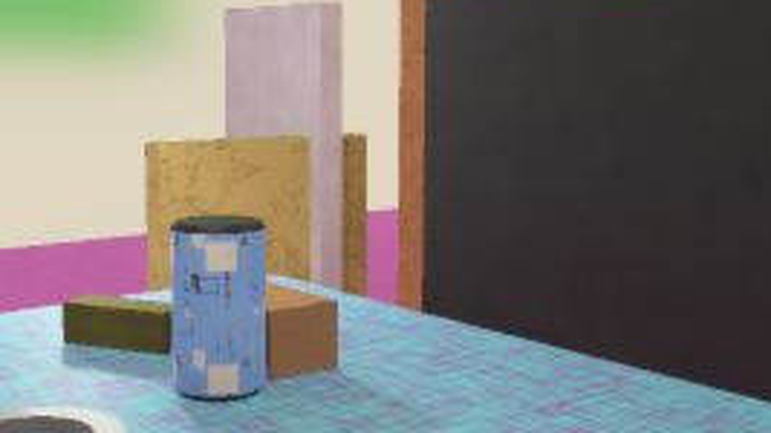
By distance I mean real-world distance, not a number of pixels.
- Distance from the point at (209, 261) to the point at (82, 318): 0.215 metres
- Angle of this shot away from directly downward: 82°
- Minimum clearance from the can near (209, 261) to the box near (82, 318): 0.073 metres
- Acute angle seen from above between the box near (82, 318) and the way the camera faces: 69°
